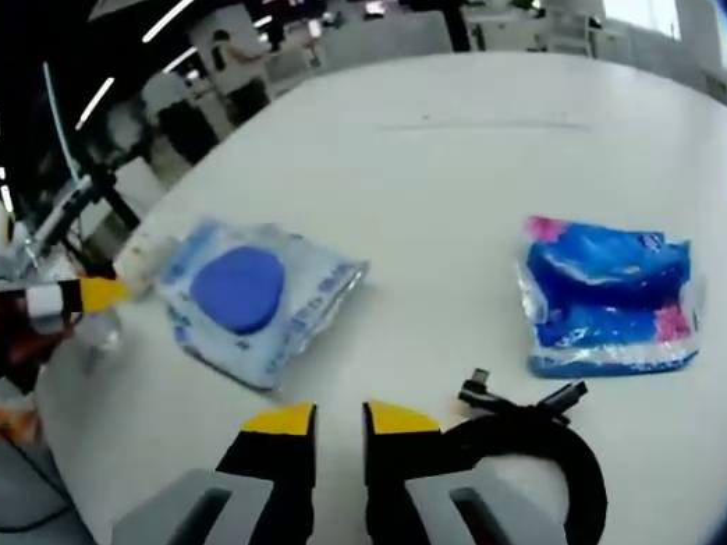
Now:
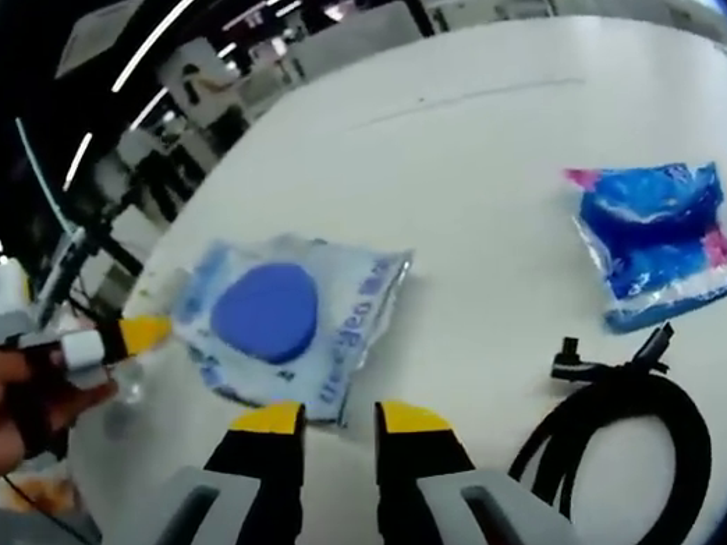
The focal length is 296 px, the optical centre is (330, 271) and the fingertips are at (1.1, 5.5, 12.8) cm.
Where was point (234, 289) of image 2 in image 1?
[216, 263]
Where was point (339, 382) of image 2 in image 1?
[281, 360]
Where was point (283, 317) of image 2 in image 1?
[250, 296]
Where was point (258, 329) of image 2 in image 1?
[228, 302]
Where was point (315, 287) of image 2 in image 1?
[283, 276]
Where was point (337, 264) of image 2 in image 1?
[307, 260]
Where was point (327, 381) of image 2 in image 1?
[274, 357]
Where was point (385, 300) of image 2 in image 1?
[334, 300]
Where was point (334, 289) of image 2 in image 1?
[298, 281]
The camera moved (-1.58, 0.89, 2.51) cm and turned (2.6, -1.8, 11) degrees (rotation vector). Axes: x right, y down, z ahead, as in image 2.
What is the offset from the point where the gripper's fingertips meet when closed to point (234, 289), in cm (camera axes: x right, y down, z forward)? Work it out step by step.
Match in image 1: (216, 263)
Lens distortion: small
Without the rotation = (216, 263) rotated by (-2.6, 1.8, -11) degrees = (228, 297)
Shift in y = 297 − 289 = 8 px, too small to triangulate
Depth ≈ 23.6 cm
Right of the camera ≈ -8.0 cm
Down from the camera ≈ 1.5 cm
Offset = (right, down, depth) − fingertips = (-8.0, 1.5, 23.6) − (1.1, 5.5, 12.8) = (-9.1, -4.0, 10.8) cm
If I closed now, would that point be between the fingertips? no
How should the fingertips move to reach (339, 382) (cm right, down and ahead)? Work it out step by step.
Match in image 1: (281, 360)
Lens distortion: small
Without the rotation = (281, 360) rotated by (-2.6, 1.8, -11) degrees = (309, 381)
Shift in x = 309 − 339 = -30 px
Pixels from centre = 309 − 330 = -21 px
Depth = (focal length × move right − pixels from centre × move ahead) ÷ shift = (296 × (-1.58) − (-21) × 2.51) ÷ (-30) = (-467.68 − (-52.71)) ÷ (-30) = -414.97 ÷ (-30) = 13.8 cm
Right of the camera ≈ 0.4 cm
Down from the camera ≈ 5.5 cm
Offset = (right, down, depth) − fingertips = (0.4, 5.5, 13.8) − (1.1, 5.5, 12.8) = (-0.7, 0.0, 1.0) cm
If I closed now, would that point be between the fingertips? maybe
